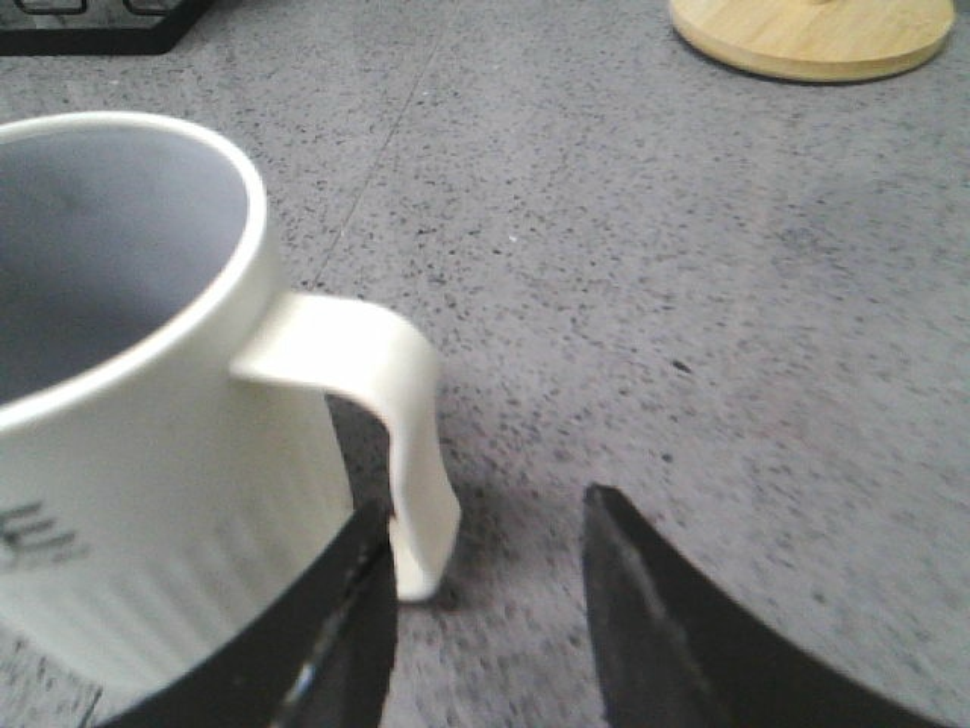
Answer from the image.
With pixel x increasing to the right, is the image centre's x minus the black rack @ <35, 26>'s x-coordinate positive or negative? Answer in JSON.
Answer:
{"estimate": "positive"}
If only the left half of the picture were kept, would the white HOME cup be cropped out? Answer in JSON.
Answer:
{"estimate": "no"}
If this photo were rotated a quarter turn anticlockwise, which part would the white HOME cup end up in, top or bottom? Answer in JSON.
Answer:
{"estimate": "bottom"}
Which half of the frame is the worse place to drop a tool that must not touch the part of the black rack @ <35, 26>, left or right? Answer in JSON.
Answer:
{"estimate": "left"}
